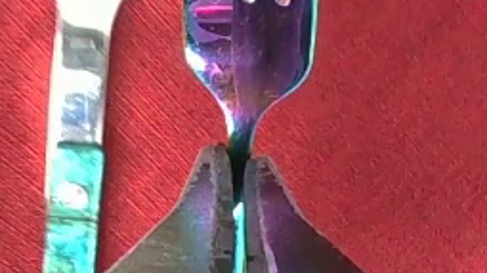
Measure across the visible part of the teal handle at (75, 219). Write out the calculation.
Physical span ≈ 1.2 cm
Edge pixels: (48, 218), (98, 220)
Span in pixels = √((98 - 48)² + (220 - 218)²) = 50 px
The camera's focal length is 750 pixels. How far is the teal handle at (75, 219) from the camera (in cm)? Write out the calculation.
Depth = focal length · physical span / span in pixels = 750 · 1.2 / 50 = 18.0 cm
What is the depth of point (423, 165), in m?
0.193
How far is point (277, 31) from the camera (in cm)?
13.4
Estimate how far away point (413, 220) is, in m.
0.198
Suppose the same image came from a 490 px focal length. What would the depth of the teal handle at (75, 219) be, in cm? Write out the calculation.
Depth = focal length · physical span / span in pixels = 490 · 1.2 / 50 = 11.8 cm
